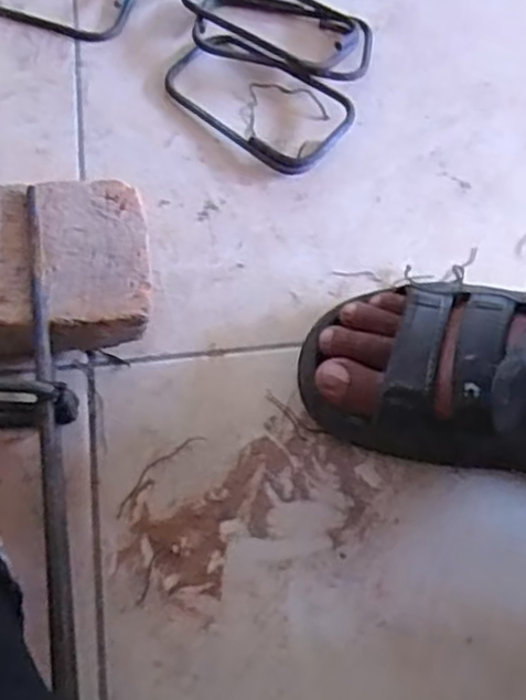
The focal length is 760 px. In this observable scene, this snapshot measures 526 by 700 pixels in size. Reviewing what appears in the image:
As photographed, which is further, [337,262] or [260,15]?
[260,15]

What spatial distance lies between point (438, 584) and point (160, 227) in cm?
29.0

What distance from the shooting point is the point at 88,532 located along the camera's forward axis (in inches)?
17.51

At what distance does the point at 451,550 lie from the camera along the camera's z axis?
18.08 inches

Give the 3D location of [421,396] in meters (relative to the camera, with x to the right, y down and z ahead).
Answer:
(0.090, 0.026, 0.439)

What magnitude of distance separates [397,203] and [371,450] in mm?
188

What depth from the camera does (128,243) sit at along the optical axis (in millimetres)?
458

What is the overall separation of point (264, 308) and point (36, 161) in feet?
0.65

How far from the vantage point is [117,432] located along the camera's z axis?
0.47m

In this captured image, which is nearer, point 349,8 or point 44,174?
point 44,174

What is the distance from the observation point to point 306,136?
1.871ft

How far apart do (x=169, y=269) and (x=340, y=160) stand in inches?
6.10

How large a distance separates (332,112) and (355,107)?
18 mm

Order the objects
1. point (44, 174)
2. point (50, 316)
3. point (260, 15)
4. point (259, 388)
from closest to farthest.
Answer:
point (50, 316) → point (259, 388) → point (44, 174) → point (260, 15)

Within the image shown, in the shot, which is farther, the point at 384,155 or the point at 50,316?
the point at 384,155

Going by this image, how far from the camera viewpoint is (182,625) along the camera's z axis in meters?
0.43

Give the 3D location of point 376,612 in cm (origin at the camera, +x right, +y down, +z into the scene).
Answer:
(6.4, 14.8, 44.2)

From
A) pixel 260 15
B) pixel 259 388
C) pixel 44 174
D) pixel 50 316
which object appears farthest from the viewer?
pixel 260 15

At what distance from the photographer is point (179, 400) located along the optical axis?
1.584 ft

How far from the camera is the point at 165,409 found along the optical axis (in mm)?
480

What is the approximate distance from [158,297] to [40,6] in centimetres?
27.7

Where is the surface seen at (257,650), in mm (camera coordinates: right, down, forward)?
(-3, 166, 433)

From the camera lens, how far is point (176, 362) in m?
0.49
